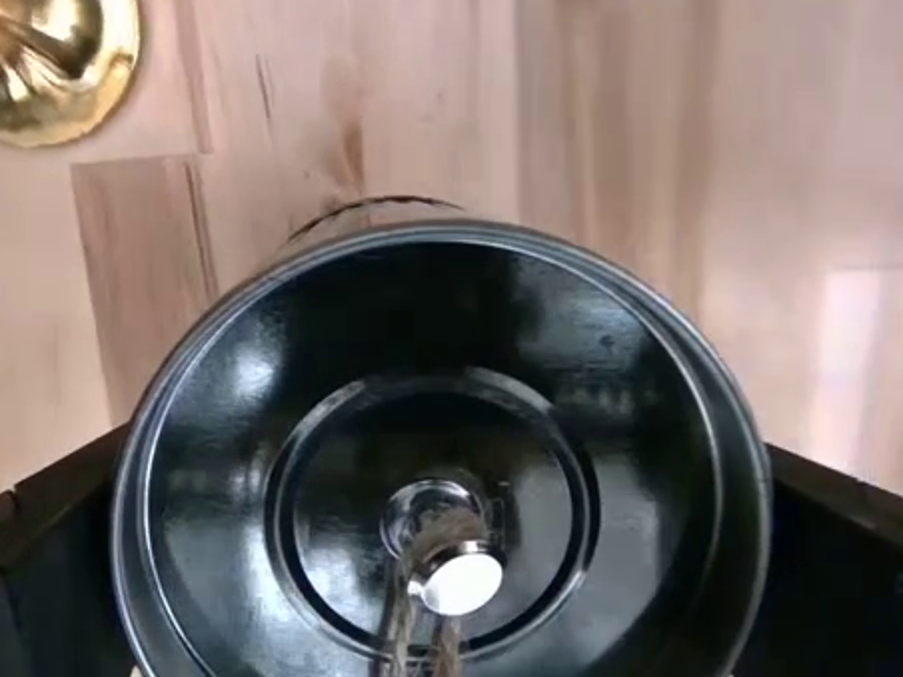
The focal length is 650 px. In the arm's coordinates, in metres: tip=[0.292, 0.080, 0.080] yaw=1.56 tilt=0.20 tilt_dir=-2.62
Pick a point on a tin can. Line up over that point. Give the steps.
Tin can: pixel (436, 480)
Where the gripper would land: (427, 428)
Error right in the image ≈ 0.001 m
Error up in the image ≈ 0.004 m
Image right, in the arm's axes = (cos(yaw), sin(yaw)) = (cos(1.56), sin(1.56)) = (0.011, 1.000)
Image up, in the arm's axes = (-sin(yaw), cos(yaw)) = (-1.000, 0.011)
Move = error right × image right + error up × image up = 0.001 × (0.011, 1.000) + 0.004 × (-1.000, 0.011) = (-0.004, 0.001) m
Target = tip + move = (0.292, 0.080) + (-0.004, 0.001) = (0.288, 0.081) m
Length of the move = √((-0.004)² + 0.001²) = 0.004 m
Lined up already (within 0.02 m)? 0.004 < 0.02, so yes
